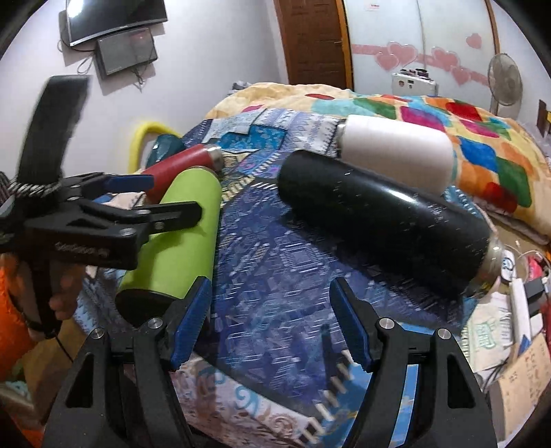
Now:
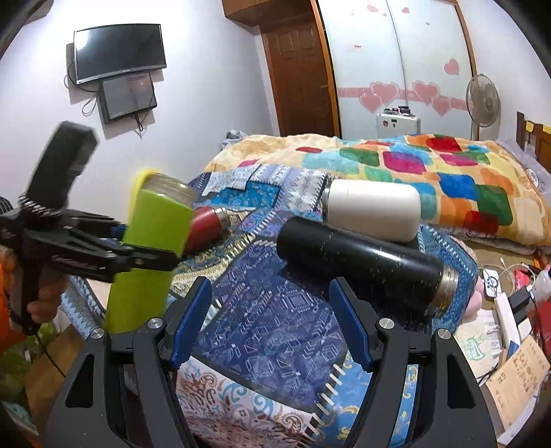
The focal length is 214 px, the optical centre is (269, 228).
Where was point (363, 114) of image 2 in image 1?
[378, 73]
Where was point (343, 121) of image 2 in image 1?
[357, 78]
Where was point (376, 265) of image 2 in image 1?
[408, 217]
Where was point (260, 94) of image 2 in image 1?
[269, 47]
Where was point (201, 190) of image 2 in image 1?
[201, 137]
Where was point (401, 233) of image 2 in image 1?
[430, 185]
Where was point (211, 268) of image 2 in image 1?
hidden
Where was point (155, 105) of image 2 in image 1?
[155, 58]
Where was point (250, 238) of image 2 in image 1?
[248, 180]
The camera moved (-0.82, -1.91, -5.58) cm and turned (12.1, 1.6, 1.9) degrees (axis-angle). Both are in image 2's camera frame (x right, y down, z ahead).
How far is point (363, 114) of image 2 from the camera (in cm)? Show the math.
In image 1: (378, 73)
Lens distortion: too large to triangulate
Depth ≈ 170.7 cm
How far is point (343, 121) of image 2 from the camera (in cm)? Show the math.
In image 1: (357, 78)
Lens distortion: too large to triangulate
Depth ≈ 184.1 cm
